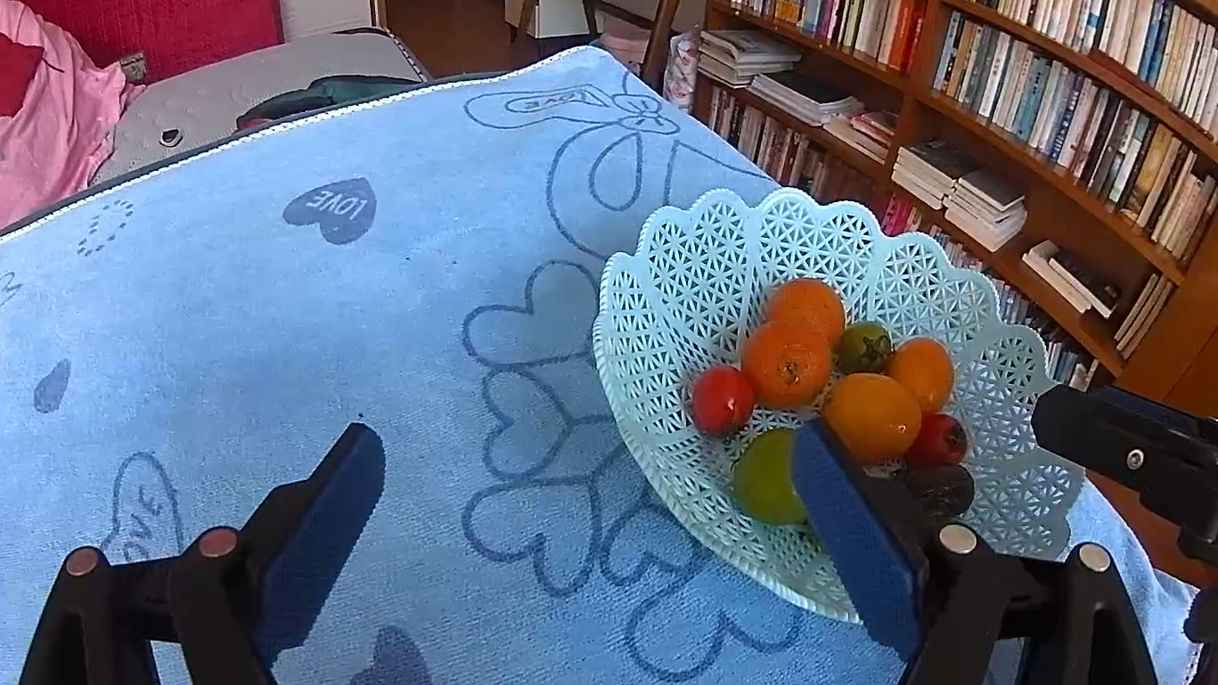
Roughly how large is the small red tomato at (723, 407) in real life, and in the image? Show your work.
Physical size ≈ 2.8 cm
Opposite edges: (723, 365), (723, 435)
Size in the image = 435 − 365 = 70 px
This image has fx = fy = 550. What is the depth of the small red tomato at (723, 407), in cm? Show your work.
Depth = focal length × physical size ÷ size in the image = 550 × 2.8 ÷ 70 = 22.0 cm
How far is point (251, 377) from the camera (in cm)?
22.6
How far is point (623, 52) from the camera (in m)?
2.12
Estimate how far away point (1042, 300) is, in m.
0.94
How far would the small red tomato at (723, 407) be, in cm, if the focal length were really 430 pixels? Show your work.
Depth = focal length × physical size ÷ size in the image = 430 × 2.8 ÷ 70 = 17.2 cm
